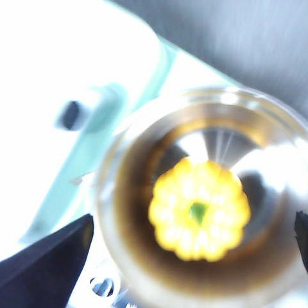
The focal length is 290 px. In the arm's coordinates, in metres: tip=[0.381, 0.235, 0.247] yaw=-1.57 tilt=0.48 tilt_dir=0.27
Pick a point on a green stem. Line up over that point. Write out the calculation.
Green stem: pixel (199, 210)
Spot straight below the gripper: (211, 203)
Offset right in the picture ~ -0.009 m
Offset up in the picture ~ -0.006 m
Picture right, in the arm's axes = (cos(yaw), sin(yaw)) = (cos(-1.57), sin(-1.57)) = (0.001, -1.000)
Picture up, in the arm's axes = (-sin(yaw), cos(yaw)) = (1.000, 0.001)
Move = offset right * picture right + offset up * picture up = -0.009 * (0.001, -1.000) + (-0.006) * (1.000, 0.001) = (-0.006, 0.009) m
Target = tip + move = (0.381, 0.235) + (-0.006, 0.009) = (0.375, 0.244) m
Distance to move = sqrt((-0.006)**2 + 0.009**2) = 0.011 m
Already lined up (within 0.02 m)? 0.011 < 0.02, so yes
